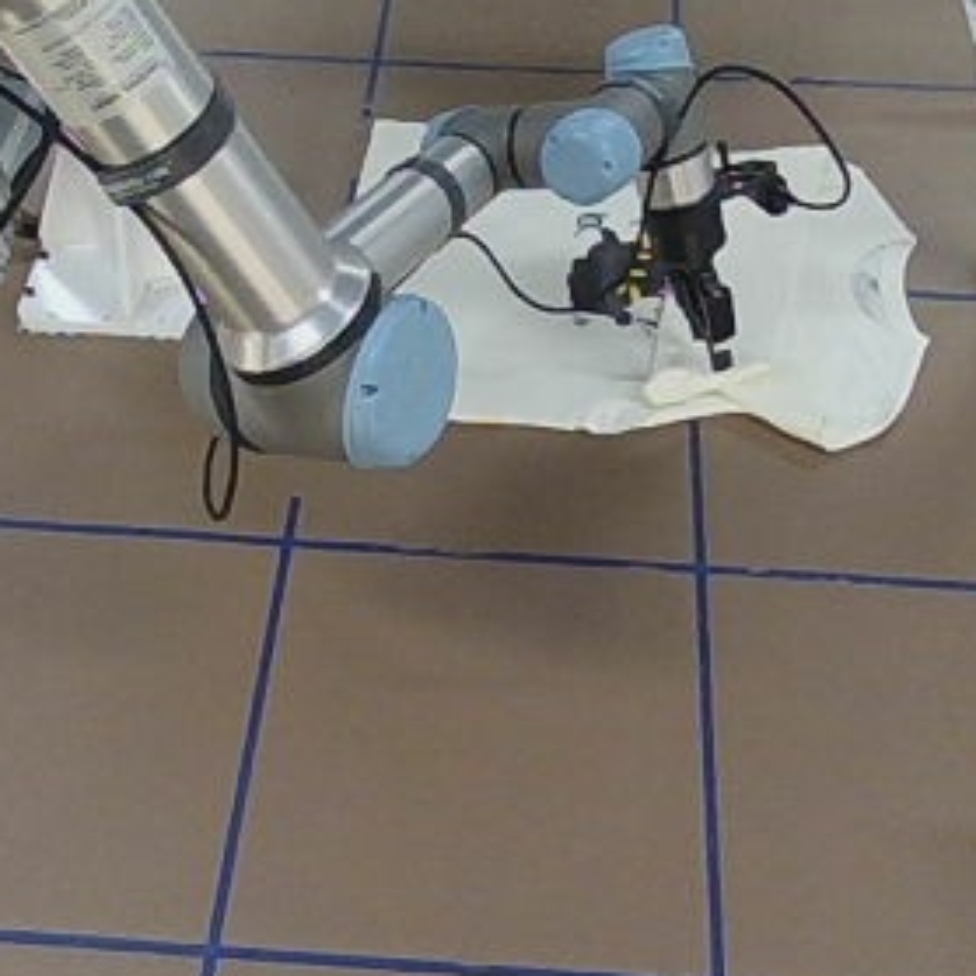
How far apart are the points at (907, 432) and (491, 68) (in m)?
0.766
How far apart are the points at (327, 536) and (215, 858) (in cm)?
34.2
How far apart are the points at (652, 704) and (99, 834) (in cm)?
48.7
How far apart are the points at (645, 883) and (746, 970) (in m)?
0.103
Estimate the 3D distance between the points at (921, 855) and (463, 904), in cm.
38.2
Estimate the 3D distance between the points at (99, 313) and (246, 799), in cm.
61.2
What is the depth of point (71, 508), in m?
1.274
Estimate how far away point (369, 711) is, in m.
1.146
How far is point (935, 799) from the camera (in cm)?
109.6
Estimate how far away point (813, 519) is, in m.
1.272
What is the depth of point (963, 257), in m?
1.497
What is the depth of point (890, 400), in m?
1.357
